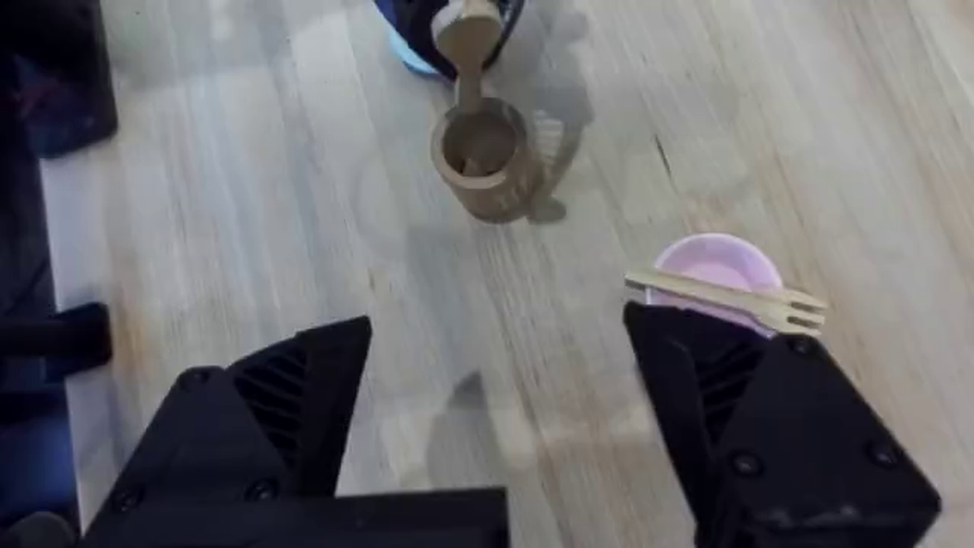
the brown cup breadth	5 cm
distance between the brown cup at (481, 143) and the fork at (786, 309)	21 cm
